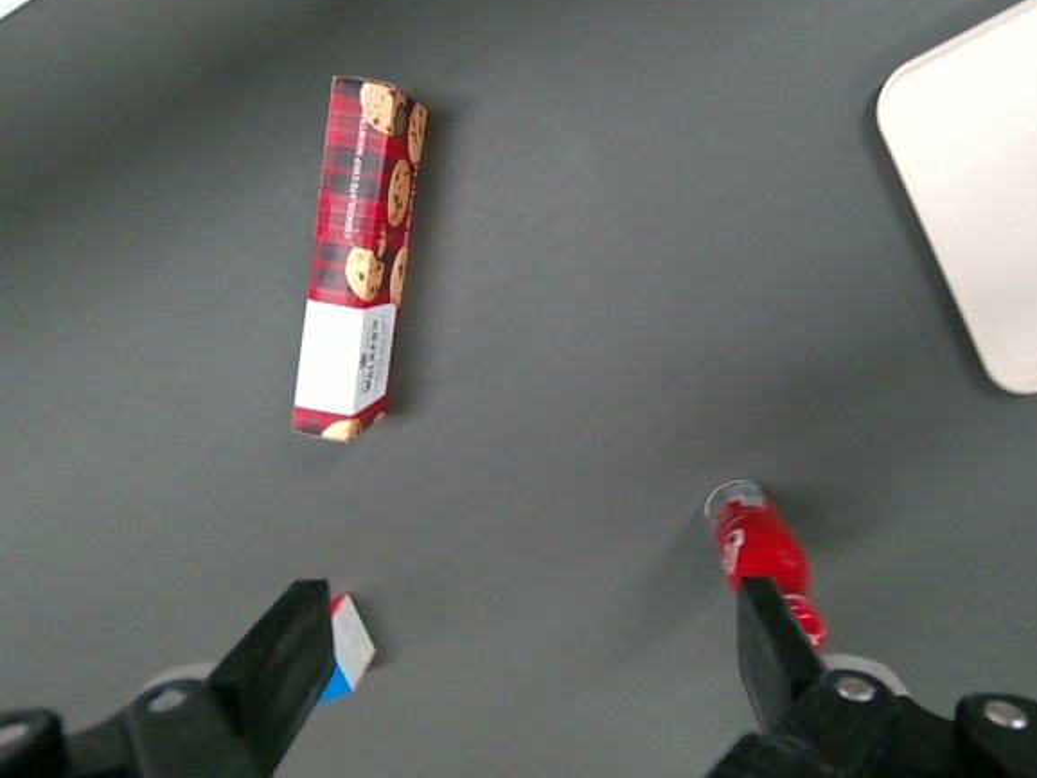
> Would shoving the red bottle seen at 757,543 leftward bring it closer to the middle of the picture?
Yes.
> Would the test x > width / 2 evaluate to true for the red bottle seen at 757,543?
Yes.
